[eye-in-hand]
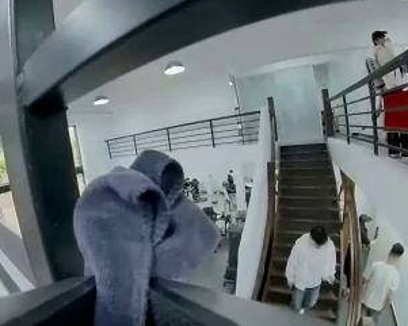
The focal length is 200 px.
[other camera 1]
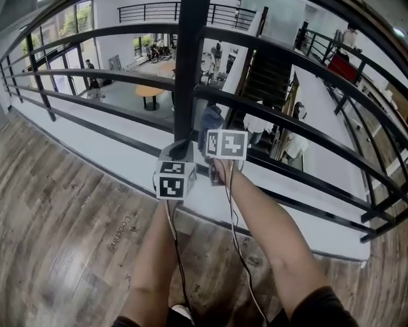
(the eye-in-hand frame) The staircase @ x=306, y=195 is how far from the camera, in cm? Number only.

445

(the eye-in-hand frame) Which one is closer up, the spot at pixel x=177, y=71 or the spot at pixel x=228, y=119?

spot at pixel x=177, y=71

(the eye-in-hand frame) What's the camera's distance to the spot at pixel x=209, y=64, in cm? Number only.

616

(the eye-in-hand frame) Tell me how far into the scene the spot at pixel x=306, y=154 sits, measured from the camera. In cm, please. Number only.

527

